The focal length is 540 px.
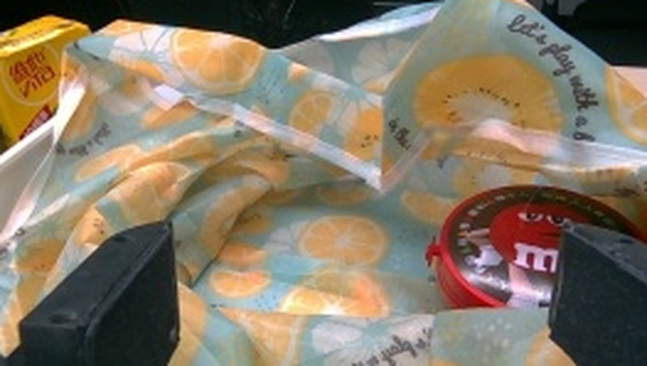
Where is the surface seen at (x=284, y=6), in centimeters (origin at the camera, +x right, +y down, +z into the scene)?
(-14.9, -66.4, 205.8)

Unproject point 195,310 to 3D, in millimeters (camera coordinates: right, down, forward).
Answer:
(-45, 46, 187)

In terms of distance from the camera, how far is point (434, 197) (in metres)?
0.289

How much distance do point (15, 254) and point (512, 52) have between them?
8.47 inches

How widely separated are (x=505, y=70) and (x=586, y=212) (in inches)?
2.20

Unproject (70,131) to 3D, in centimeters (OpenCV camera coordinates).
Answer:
(-12.5, -2.5, 26.3)

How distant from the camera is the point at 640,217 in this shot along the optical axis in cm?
16.6

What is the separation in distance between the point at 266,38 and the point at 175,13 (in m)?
0.456

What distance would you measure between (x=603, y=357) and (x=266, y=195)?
230 mm

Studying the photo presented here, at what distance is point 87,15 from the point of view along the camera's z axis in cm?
148.8

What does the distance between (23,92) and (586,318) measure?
292 millimetres

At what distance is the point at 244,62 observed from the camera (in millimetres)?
264

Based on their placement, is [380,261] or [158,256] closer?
[158,256]

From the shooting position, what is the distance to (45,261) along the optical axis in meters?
0.232

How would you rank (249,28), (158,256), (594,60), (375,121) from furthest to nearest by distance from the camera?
(249,28) → (375,121) → (594,60) → (158,256)

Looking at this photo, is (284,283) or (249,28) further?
(249,28)

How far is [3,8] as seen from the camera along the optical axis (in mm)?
1441

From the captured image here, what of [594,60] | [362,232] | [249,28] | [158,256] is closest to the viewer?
[158,256]

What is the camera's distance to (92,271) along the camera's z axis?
7.8 centimetres

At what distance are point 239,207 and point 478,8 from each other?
16.6cm

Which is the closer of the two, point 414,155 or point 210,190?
point 414,155

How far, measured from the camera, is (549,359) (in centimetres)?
11.7

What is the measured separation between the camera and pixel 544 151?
169mm
